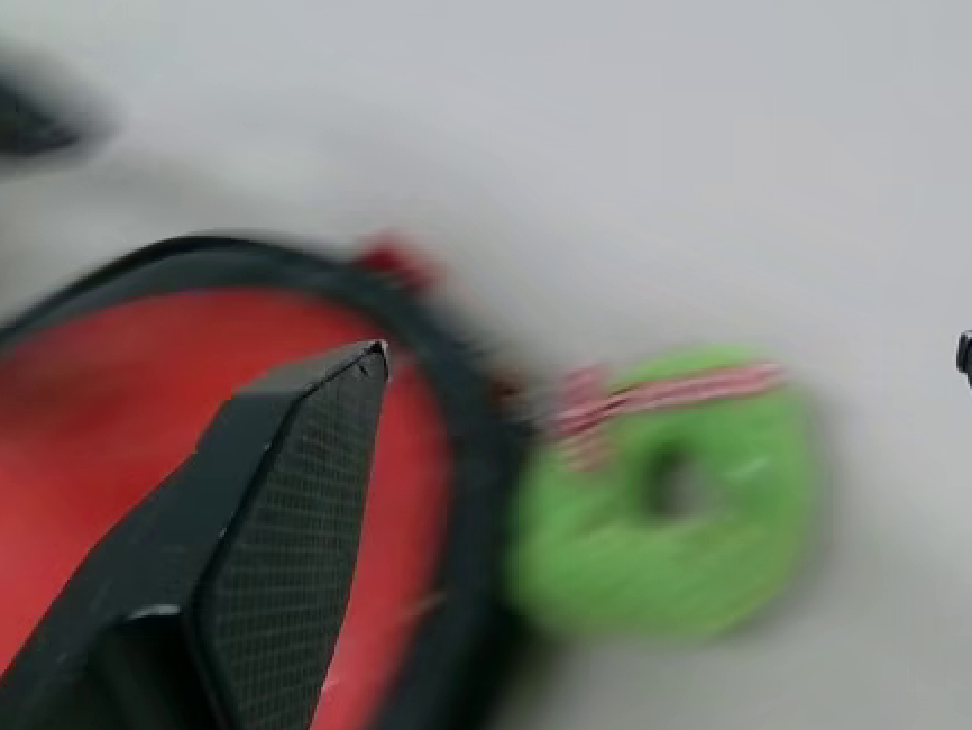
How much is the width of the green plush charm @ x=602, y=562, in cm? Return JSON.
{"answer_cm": 6.5}
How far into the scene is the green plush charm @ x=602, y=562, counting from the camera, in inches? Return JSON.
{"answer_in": 7.3}
